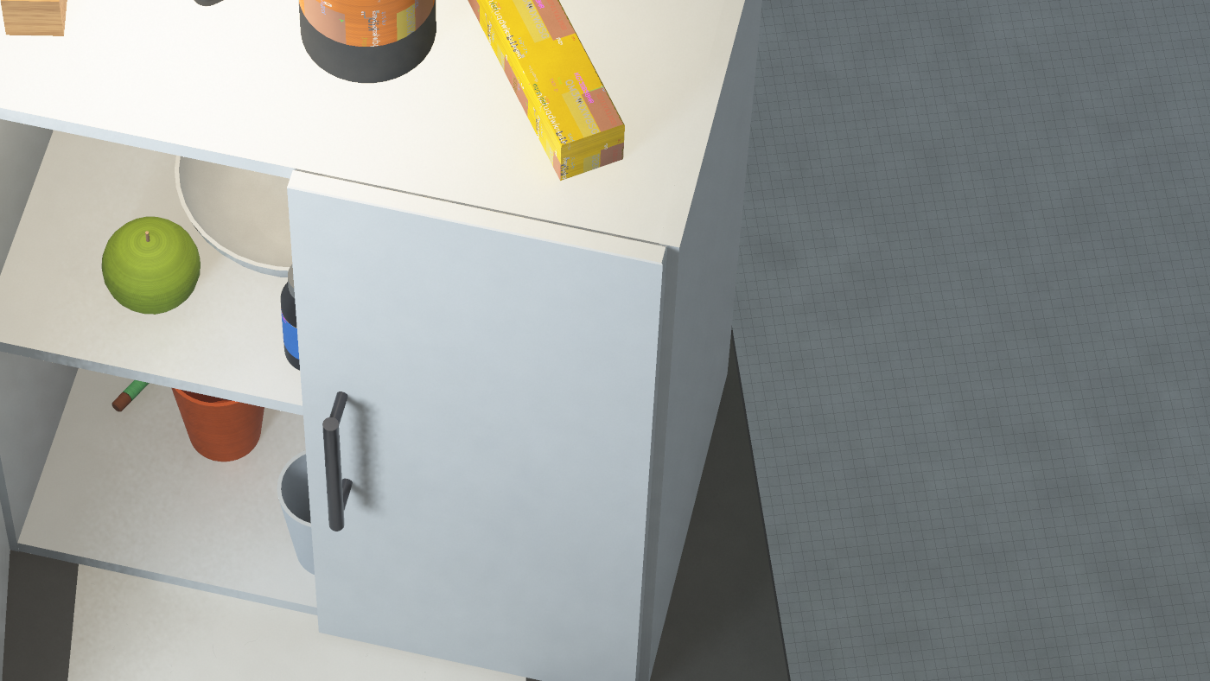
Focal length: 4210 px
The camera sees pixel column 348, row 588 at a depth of 3.09 meters.
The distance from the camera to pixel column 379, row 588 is 3.08 meters.
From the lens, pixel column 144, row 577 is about 3.19 meters away.
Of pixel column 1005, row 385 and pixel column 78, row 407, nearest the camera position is pixel column 78, row 407.
